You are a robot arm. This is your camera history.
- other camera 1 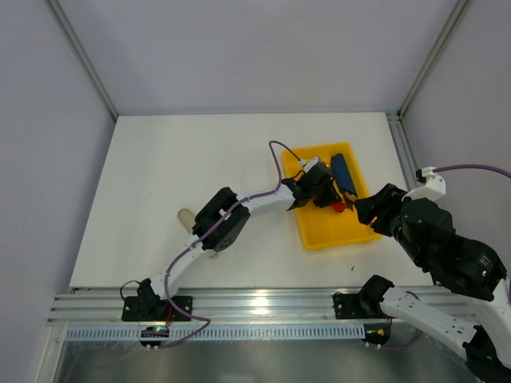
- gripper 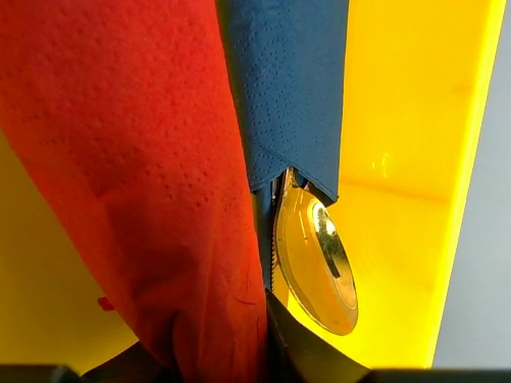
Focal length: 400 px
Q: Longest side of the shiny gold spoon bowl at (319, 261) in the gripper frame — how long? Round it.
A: ~7 cm.
